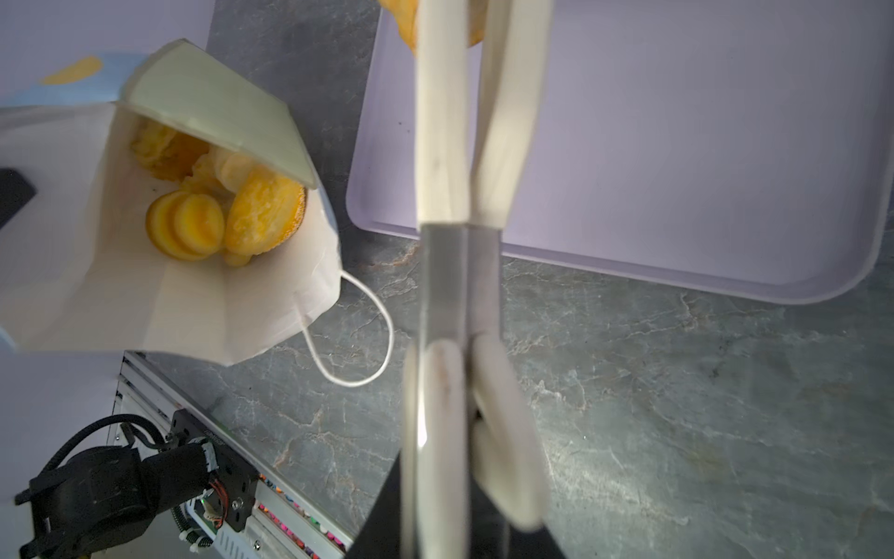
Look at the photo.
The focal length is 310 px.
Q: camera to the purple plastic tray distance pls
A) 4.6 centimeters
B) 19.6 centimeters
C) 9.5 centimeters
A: B
